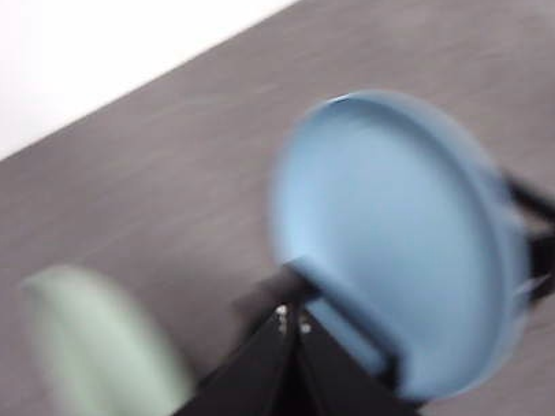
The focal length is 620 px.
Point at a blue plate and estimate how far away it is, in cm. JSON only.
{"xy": [394, 212], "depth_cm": 40.9}
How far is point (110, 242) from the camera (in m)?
0.593
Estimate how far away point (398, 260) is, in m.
0.410
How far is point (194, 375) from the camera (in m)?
0.479
